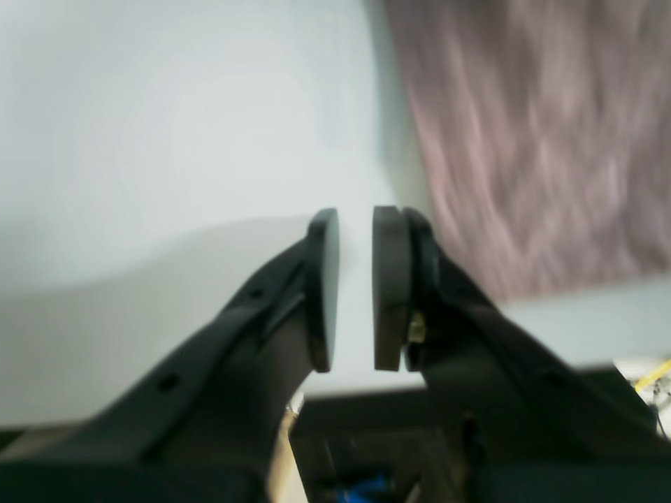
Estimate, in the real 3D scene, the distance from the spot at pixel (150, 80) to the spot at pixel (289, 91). 5.9cm
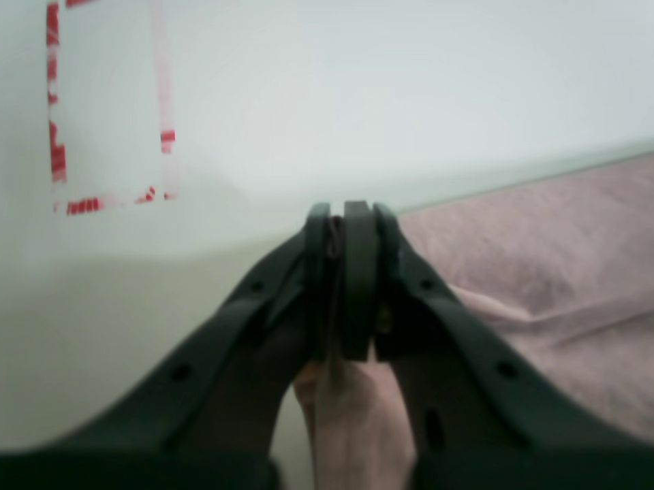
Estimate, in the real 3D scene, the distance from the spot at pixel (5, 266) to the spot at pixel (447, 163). 28.9cm
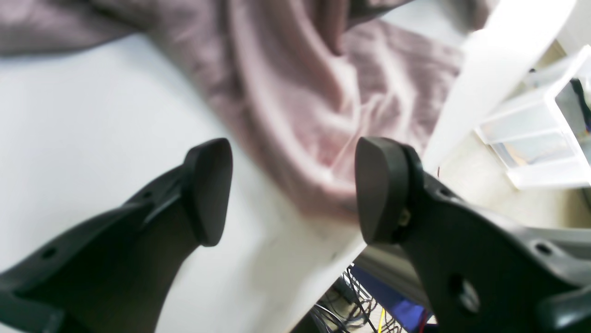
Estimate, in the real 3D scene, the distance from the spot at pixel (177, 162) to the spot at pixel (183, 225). 6.7cm
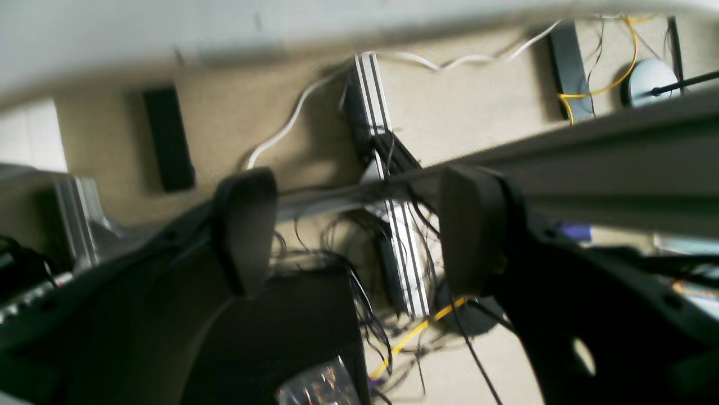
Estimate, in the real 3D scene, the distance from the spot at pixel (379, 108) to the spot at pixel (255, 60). 72.6cm
